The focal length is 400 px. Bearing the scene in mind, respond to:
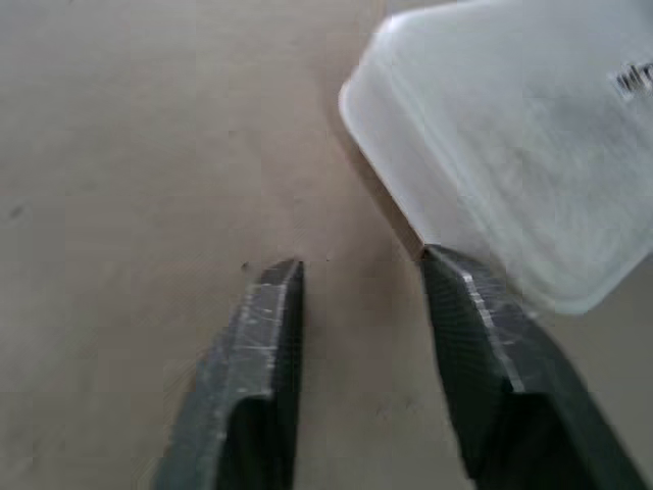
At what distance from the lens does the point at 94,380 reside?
82mm

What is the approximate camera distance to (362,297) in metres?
0.106

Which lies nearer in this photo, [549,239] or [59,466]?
[59,466]

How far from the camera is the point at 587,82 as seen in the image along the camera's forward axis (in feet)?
0.401

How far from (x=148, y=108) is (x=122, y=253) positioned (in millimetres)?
41

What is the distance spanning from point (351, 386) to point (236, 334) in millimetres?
32

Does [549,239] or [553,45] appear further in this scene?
[553,45]

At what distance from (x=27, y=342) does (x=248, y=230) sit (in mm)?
52

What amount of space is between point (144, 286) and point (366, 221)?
0.200ft

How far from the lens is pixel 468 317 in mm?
80

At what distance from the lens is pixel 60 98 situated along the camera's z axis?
0.331 ft

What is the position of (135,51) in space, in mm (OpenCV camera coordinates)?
(-54, -55, 112)

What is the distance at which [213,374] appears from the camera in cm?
7.1

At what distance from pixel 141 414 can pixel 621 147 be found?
0.145 meters

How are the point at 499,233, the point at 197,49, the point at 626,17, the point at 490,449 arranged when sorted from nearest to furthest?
the point at 490,449, the point at 499,233, the point at 197,49, the point at 626,17

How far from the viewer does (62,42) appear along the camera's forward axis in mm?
106

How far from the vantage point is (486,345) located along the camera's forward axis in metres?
0.069

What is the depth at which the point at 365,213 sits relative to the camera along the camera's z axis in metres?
0.117

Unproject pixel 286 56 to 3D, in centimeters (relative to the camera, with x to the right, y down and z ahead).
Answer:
(-1.3, -6.1, 12.8)

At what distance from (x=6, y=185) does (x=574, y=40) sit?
16.5 centimetres

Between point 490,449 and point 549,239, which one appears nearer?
point 490,449

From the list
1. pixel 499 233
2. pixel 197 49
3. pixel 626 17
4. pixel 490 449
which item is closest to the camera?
pixel 490 449

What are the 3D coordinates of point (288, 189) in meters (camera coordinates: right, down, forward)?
(-0.011, -0.016, 0.112)
